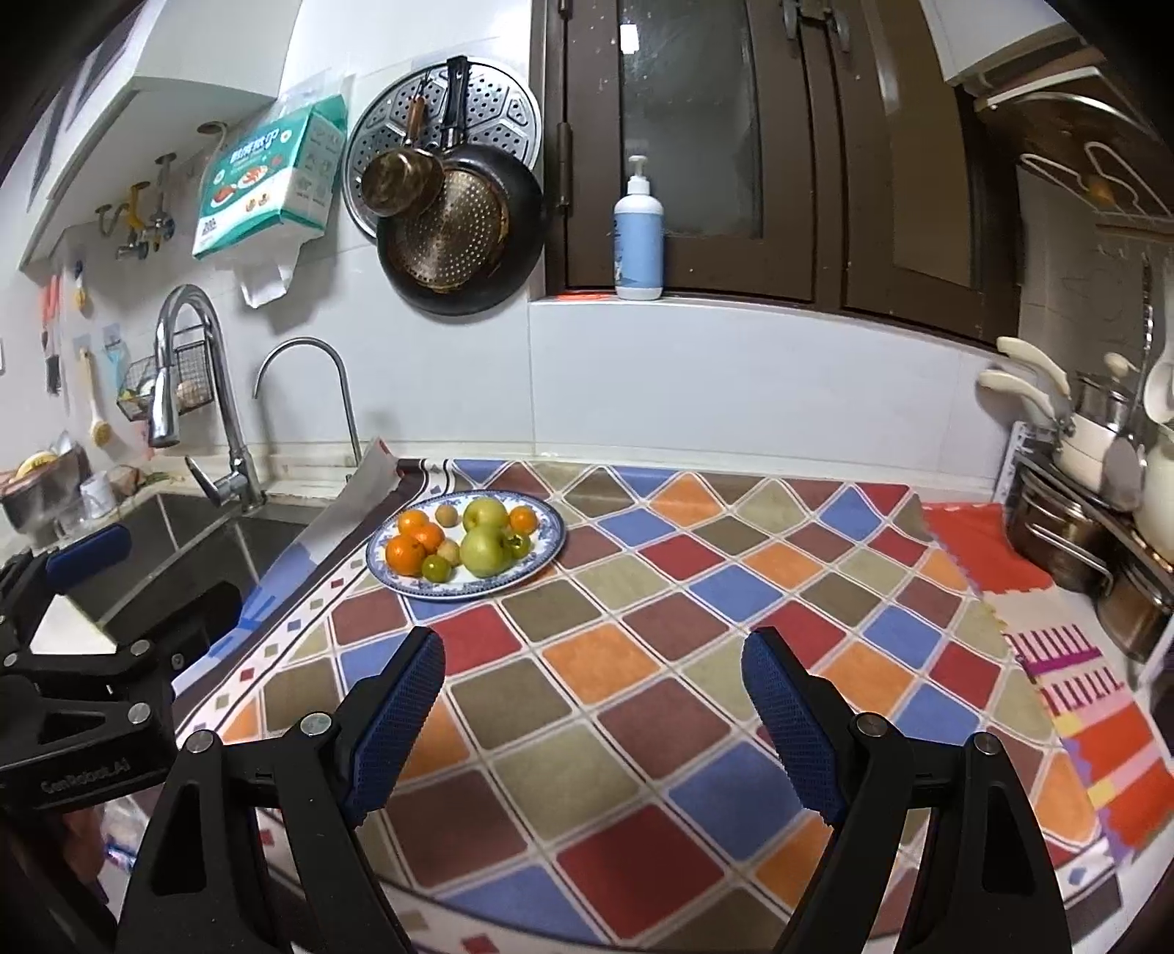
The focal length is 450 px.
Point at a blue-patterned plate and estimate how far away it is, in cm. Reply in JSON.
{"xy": [548, 538], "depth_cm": 47.9}
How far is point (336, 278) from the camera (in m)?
0.522
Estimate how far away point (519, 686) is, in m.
0.313
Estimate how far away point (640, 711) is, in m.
0.292
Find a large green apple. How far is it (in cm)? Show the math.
Position in the image: (483, 548)
Edges: (475, 526), (490, 575)
Span in the image = √((490 − 475)² + (575 − 526)²) = 51 px
Real span ≈ 4.8 cm
Depth = focal length × real span / span in the image = 450 × 4.8 / 51 = 42.4 cm
